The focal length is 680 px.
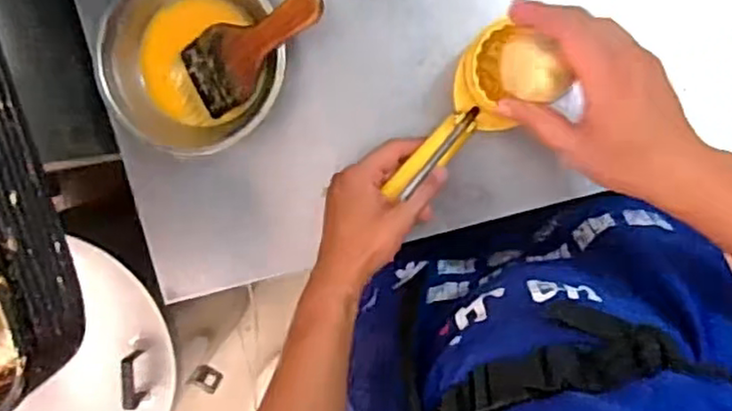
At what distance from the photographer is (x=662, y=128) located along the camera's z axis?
1.474 ft

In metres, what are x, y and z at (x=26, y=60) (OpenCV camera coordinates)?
(-0.316, -0.135, 0.631)

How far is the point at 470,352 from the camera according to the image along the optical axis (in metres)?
0.458

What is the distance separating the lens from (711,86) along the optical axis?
1.975ft

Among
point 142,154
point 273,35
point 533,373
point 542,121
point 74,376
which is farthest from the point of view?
point 74,376

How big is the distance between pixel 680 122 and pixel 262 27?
1.117 feet

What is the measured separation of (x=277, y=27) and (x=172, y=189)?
0.654 ft

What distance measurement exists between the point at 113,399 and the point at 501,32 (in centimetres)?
69.8

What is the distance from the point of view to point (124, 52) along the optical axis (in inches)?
23.66

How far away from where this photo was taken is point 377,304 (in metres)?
0.716

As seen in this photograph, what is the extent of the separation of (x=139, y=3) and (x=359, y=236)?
0.283 meters

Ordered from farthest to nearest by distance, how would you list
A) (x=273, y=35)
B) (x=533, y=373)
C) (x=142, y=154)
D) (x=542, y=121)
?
(x=142, y=154), (x=273, y=35), (x=542, y=121), (x=533, y=373)

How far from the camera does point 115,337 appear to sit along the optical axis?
912mm

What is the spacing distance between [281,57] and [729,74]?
40.1 centimetres

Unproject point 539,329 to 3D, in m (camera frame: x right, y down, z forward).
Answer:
(0.114, 0.081, 0.444)

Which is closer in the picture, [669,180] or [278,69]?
[669,180]

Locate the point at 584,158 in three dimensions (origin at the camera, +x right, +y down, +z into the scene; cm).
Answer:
(14.9, -3.2, 45.8)

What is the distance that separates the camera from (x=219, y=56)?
1.979ft

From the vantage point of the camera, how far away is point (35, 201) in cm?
44.2

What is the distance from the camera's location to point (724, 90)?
60.2 centimetres

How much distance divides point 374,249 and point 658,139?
0.749ft

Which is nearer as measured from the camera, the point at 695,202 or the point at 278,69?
the point at 695,202

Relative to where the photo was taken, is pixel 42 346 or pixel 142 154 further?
pixel 142 154
